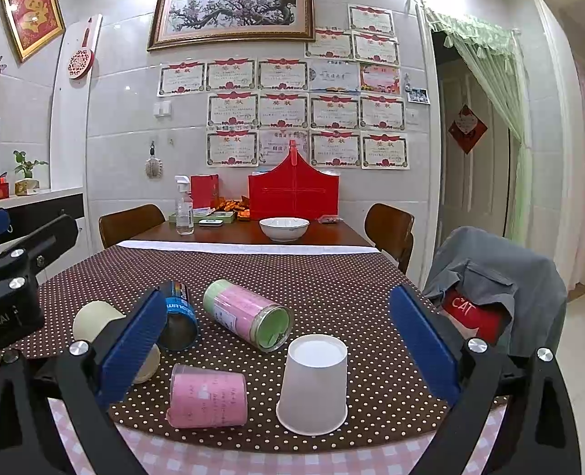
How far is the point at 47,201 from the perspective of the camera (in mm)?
1069

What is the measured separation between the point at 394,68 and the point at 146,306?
1.701 meters

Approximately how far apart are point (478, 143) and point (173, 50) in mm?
2351

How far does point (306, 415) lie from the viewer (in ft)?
0.724

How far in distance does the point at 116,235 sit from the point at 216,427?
3.046ft

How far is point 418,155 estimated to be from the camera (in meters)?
1.446

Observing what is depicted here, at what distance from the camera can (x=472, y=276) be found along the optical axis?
64.3 centimetres

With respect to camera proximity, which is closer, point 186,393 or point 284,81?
point 186,393

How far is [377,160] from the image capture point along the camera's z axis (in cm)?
144.5

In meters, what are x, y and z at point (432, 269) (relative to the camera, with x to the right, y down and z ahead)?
(0.450, 0.112, 0.822)

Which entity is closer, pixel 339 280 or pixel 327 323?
pixel 327 323

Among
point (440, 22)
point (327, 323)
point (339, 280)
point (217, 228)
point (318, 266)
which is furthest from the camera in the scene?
point (440, 22)

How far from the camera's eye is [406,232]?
95.7 centimetres

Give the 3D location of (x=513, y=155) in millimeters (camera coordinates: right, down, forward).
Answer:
(1687, -558, 1560)

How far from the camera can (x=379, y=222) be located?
121.6cm

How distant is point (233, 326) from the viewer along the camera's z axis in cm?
37.0

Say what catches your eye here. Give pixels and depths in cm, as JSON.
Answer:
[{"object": "white paper cup", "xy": [313, 383], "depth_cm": 21.5}, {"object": "spray bottle", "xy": [185, 206], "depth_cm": 98.4}, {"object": "grey jacket", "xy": [499, 288], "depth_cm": 53.0}, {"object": "table", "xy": [322, 274], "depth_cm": 64.1}, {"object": "cream cup", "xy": [95, 322], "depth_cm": 26.5}, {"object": "red box", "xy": [294, 195], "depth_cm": 126.9}]

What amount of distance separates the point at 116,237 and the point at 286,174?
777 mm
